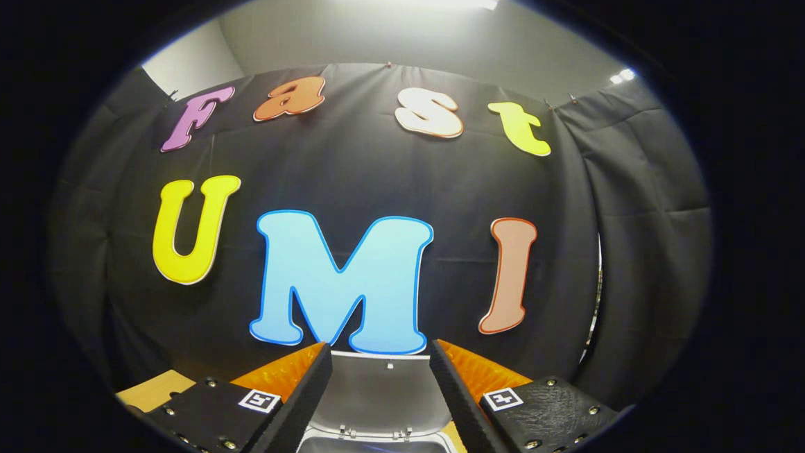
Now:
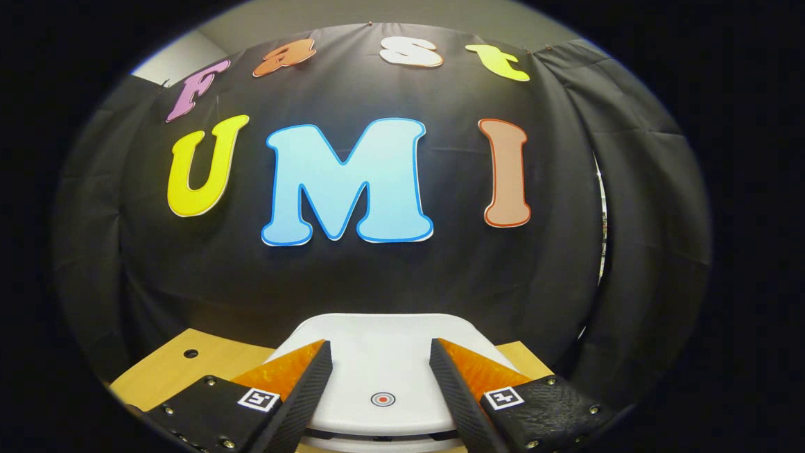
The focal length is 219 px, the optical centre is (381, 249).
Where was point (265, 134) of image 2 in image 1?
[256, 211]
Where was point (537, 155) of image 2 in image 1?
[543, 251]
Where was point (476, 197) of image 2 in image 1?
[474, 305]
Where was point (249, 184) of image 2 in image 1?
[237, 269]
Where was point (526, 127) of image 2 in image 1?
[538, 221]
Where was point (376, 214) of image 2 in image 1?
[370, 328]
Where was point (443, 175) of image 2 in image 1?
[444, 287]
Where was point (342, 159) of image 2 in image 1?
[339, 266]
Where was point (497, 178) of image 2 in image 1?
[499, 287]
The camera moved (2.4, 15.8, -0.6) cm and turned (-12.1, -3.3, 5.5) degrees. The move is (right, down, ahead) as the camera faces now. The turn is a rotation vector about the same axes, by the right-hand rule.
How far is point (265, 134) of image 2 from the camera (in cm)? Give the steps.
Same point in image 1: (256, 211)
Lens distortion: too large to triangulate
Depth ≈ 39.8 cm
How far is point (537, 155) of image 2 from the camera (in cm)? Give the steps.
Same point in image 1: (543, 251)
Lens distortion: too large to triangulate
Depth ≈ 41.9 cm
